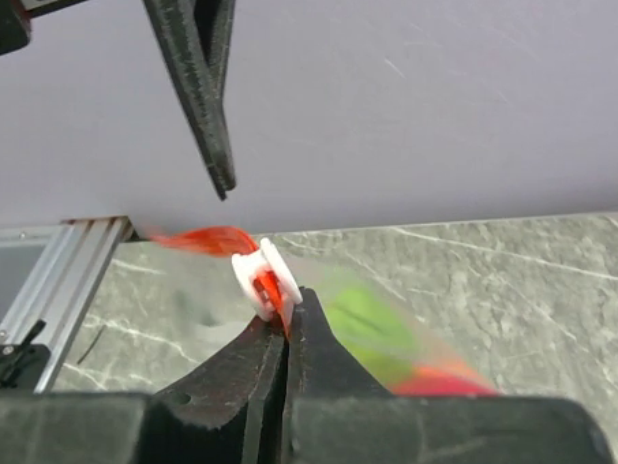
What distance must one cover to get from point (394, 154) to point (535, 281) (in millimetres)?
197

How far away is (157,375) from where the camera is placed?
1.682ft

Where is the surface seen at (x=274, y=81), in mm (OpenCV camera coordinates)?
(-34, -152, 541)

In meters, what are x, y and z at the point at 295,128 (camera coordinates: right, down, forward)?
(-0.015, -0.111, 0.577)

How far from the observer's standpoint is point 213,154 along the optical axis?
0.379 ft

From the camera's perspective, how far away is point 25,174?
651mm

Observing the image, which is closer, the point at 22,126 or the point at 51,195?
the point at 22,126

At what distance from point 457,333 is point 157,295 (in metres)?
0.319

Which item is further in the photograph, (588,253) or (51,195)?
(51,195)

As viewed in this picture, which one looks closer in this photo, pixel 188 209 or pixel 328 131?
pixel 328 131

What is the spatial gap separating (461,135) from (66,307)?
0.471 m

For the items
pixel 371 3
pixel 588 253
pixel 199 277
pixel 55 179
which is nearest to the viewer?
pixel 371 3

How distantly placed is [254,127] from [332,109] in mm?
86

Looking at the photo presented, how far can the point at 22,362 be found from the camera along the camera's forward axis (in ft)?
1.760

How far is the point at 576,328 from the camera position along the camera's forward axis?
0.481m

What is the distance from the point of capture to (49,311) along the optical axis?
59.2 centimetres

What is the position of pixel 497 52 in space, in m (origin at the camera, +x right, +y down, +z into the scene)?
(0.179, -0.171, 0.508)

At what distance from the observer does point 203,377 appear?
0.276 feet

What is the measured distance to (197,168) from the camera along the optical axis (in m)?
0.628

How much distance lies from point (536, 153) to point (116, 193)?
0.495m

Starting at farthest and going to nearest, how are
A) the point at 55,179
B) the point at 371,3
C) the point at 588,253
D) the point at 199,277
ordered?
the point at 55,179
the point at 199,277
the point at 588,253
the point at 371,3

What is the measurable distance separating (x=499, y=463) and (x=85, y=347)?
585mm

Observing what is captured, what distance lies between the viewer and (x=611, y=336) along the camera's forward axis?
469 mm
